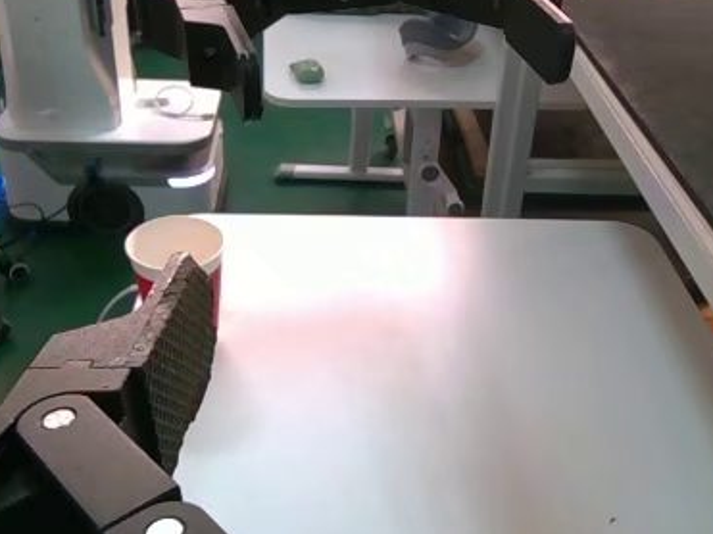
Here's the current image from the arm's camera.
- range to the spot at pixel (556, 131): 1.33 meters.
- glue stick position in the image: No glue stick in view.
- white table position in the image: (450, 373)
